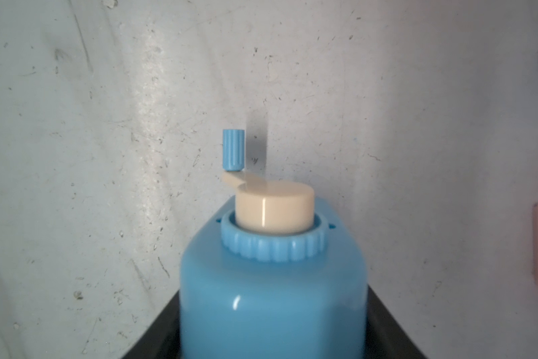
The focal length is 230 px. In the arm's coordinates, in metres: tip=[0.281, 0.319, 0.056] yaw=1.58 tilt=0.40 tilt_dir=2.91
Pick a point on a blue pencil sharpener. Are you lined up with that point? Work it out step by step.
Blue pencil sharpener: pixel (292, 235)
Going straight down, the gripper lands at: (266, 241)
Error right in the image ≈ 0.003 m
Error up in the image ≈ 0.032 m
Image right, in the arm's axes = (cos(yaw), sin(yaw)) = (cos(1.58), sin(1.58)) = (-0.009, 1.000)
Image up, in the arm's axes = (-sin(yaw), cos(yaw)) = (-1.000, -0.009)
Move = error right × image right + error up × image up = 0.003 × (-0.009, 1.000) + 0.032 × (-1.000, -0.009) = (-0.032, 0.003) m
Target = tip + move = (0.281, 0.319) + (-0.032, 0.003) = (0.249, 0.322) m
Length of the move = √((-0.032)² + 0.003²) = 0.032 m
Lined up (within 0.02 m)? 0.032 ≥ 0.02, so no
